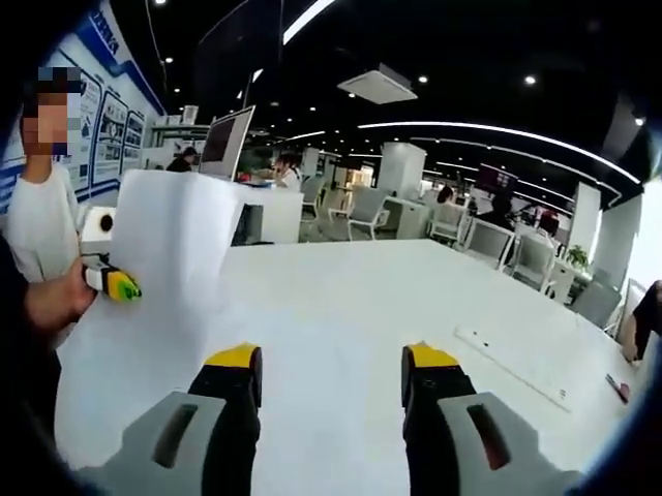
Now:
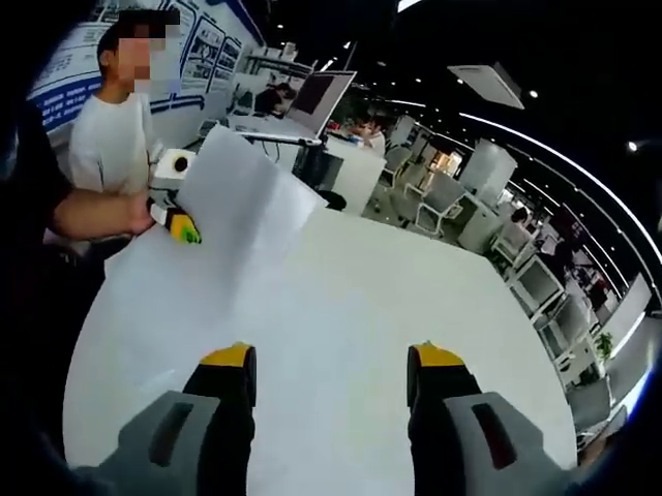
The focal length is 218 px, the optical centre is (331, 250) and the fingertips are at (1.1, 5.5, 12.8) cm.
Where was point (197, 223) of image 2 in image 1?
[133, 278]
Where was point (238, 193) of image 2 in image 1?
[164, 233]
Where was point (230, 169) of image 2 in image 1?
[151, 210]
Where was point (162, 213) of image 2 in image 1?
[97, 276]
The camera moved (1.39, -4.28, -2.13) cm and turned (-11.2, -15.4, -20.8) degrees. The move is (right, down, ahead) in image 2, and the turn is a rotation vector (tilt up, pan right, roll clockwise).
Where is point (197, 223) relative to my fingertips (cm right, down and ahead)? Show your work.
Match in image 1: (133, 278)
Lens distortion: too large to triangulate
Depth ≈ 22.7 cm
Right of the camera ≈ -16.3 cm
Down from the camera ≈ -3.3 cm
Offset = (right, down, depth) − fingertips = (-16.3, -3.3, 22.7) − (1.1, 5.5, 12.8) = (-17.4, -8.8, 9.9) cm
Is that point where the fingertips would close? no
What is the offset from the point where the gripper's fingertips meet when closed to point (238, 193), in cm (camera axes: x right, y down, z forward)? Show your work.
Match in image 1: (164, 233)
Lens distortion: too large to triangulate
Depth ≈ 19.5 cm
Right of the camera ≈ -9.1 cm
Down from the camera ≈ -5.6 cm
Offset = (right, down, depth) − fingertips = (-9.1, -5.6, 19.5) − (1.1, 5.5, 12.8) = (-10.2, -11.1, 6.7) cm
Is that point where the fingertips would close? no
